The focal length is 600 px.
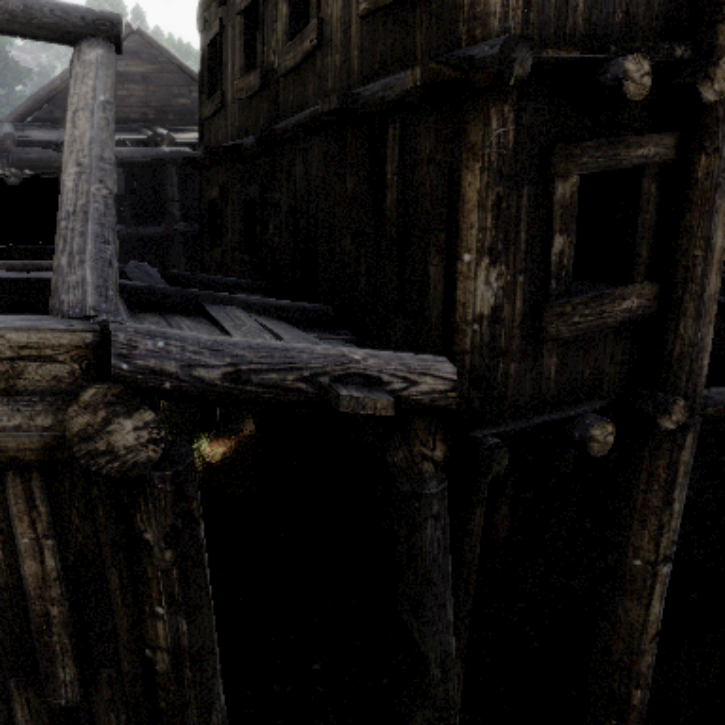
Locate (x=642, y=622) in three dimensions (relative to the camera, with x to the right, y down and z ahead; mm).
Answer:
(2802, 2667, 6463)

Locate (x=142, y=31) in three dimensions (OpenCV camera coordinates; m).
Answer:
(-7.22, -10.70, 19.44)

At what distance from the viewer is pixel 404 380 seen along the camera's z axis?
4276 millimetres

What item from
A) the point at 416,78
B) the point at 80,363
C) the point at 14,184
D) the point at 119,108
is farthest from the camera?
the point at 119,108

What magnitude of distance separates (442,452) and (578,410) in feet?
4.68

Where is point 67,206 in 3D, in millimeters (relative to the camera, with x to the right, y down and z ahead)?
(-2296, -1201, 4478)

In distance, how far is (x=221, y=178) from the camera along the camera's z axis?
444 inches

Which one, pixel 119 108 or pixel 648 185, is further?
pixel 119 108

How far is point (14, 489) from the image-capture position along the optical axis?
131 inches

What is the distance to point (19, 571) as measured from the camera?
3.46 m

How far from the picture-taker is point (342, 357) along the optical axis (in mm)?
4087

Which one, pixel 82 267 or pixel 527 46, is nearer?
pixel 82 267

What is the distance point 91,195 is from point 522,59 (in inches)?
128

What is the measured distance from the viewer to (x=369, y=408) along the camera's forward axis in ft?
12.8

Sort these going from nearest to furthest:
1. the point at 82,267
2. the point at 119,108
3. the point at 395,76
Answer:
the point at 82,267
the point at 395,76
the point at 119,108

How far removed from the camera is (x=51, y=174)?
926cm

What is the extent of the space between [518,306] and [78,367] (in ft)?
11.5

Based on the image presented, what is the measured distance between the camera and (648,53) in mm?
5266

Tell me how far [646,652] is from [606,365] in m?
3.12

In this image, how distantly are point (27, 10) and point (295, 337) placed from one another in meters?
5.01

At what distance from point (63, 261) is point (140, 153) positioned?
15.7m

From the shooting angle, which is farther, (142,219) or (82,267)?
(142,219)

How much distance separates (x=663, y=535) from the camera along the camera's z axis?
249 inches
